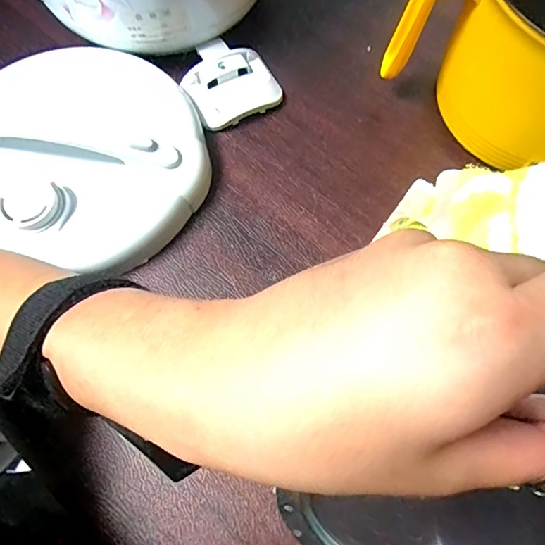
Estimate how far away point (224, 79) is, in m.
0.373
